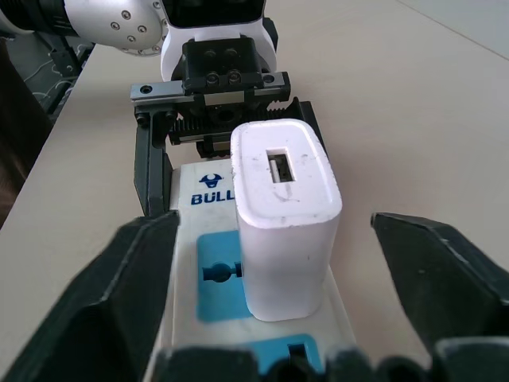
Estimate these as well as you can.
> what depth is the white charger at
Use cm.
8
> What's the physical length of the white charger? Use cm.
6
